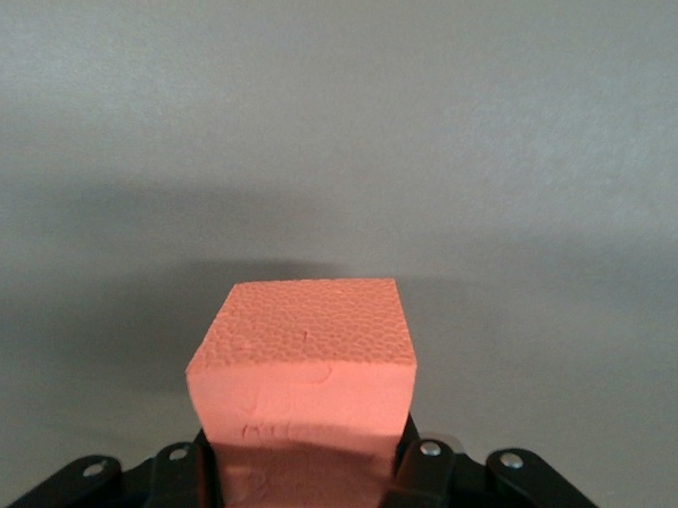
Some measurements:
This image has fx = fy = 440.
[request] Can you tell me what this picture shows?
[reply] A black gripper is holding an orange block with a bumpy-textured top in front of a plain grey surface.
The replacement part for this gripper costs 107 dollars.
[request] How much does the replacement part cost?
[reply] 107 dollars
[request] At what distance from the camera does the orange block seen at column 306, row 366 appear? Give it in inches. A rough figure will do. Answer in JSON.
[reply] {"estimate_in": 4}
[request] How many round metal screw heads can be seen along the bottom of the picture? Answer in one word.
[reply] Four
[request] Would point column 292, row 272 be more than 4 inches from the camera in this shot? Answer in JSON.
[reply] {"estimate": true}
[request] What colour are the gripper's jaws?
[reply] Black
